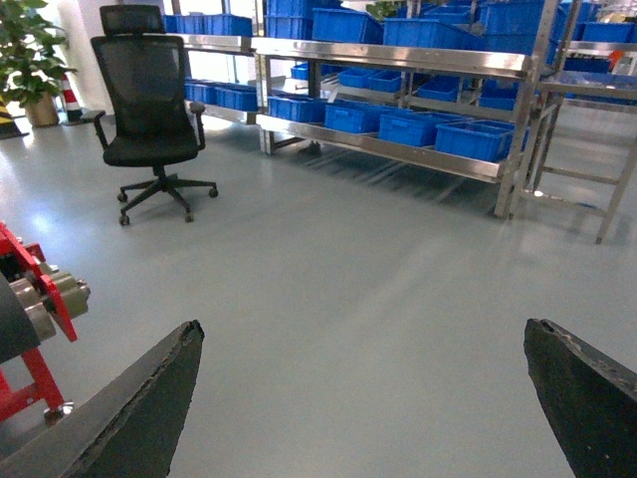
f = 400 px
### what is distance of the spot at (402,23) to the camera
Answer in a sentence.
The z-distance from the camera to the spot at (402,23) is 2.19 m.

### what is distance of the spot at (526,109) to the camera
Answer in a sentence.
The z-distance from the camera to the spot at (526,109) is 2.02 m.

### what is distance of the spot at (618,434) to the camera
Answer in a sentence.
The z-distance from the camera to the spot at (618,434) is 0.07 m.

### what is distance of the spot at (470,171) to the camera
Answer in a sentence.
The z-distance from the camera to the spot at (470,171) is 2.22 m.

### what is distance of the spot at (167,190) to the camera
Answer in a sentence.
The z-distance from the camera to the spot at (167,190) is 2.32 m.

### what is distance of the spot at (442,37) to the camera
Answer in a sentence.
The z-distance from the camera to the spot at (442,37) is 2.18 m.

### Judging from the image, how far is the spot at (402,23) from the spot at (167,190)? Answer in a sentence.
The segment joining the spot at (402,23) and the spot at (167,190) has a length of 1.62 m.

